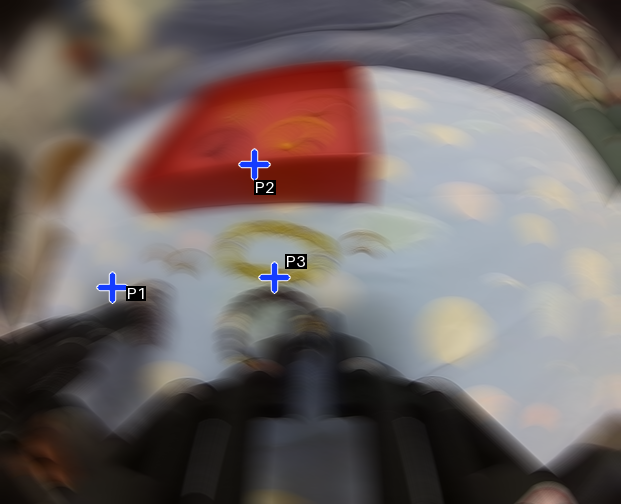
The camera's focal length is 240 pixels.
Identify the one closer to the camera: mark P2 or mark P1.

mark P2

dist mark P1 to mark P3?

191 millimetres

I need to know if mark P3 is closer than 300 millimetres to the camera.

yes

